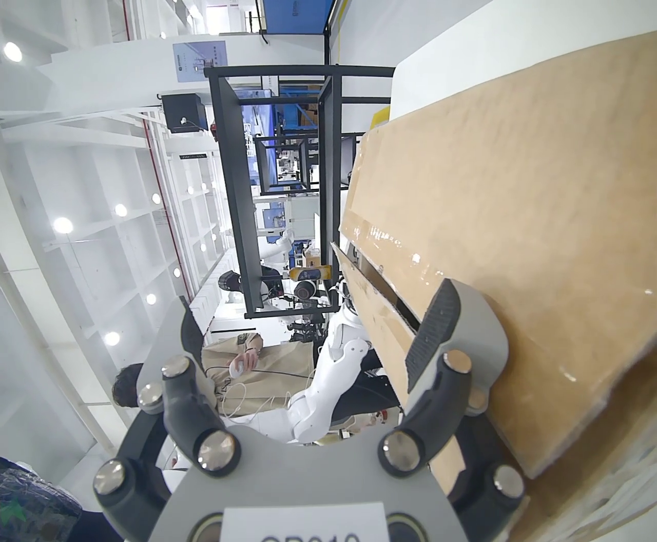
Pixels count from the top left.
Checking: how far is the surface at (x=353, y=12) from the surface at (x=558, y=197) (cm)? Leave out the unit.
350.1
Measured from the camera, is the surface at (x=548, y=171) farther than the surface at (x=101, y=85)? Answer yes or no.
no
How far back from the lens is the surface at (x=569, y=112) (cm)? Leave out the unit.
6.8
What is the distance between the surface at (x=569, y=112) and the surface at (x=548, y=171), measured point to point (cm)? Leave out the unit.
1.9
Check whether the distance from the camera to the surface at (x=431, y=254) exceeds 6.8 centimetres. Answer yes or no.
yes
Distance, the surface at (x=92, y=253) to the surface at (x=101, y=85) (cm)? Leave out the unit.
224.3
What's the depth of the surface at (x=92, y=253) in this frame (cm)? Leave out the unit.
350.1
